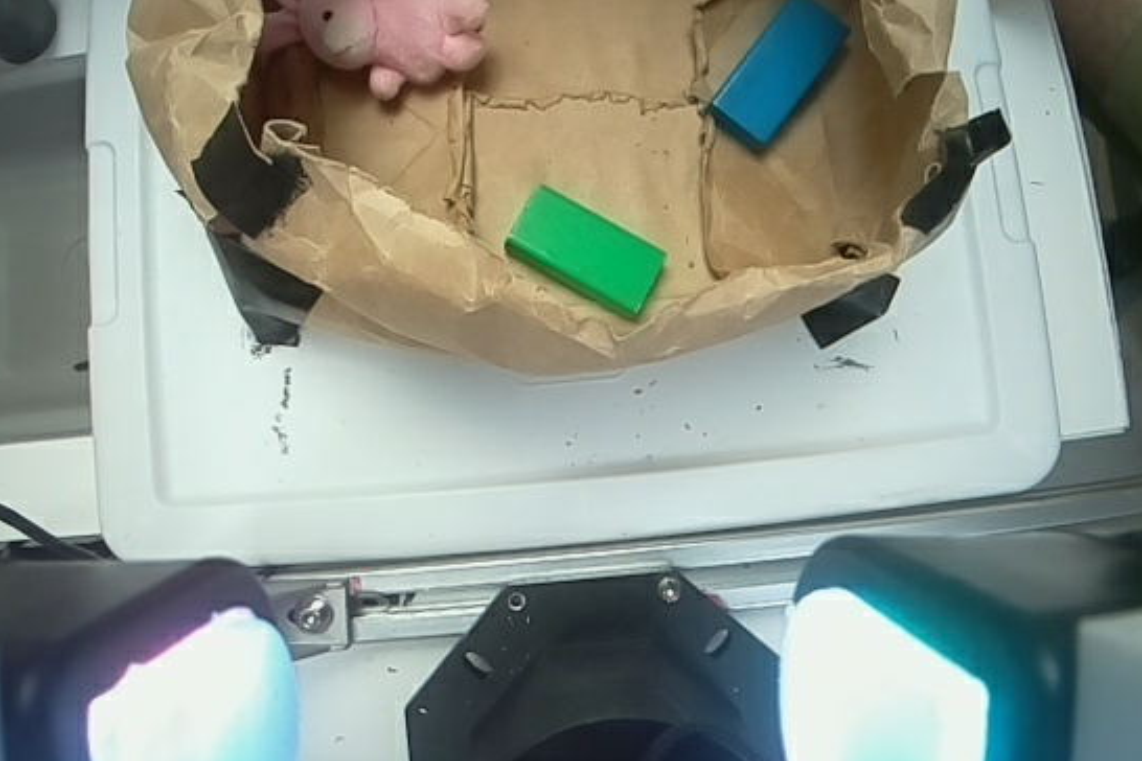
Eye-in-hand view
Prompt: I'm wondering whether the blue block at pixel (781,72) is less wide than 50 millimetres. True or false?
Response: true

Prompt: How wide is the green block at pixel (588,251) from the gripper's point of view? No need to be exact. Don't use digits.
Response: thirty-three millimetres

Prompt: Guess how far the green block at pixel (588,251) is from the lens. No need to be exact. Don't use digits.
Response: two hundred eighty-one millimetres

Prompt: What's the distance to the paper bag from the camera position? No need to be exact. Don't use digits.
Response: one hundred eighty-nine millimetres

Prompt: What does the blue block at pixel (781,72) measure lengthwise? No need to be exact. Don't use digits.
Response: sixty-six millimetres

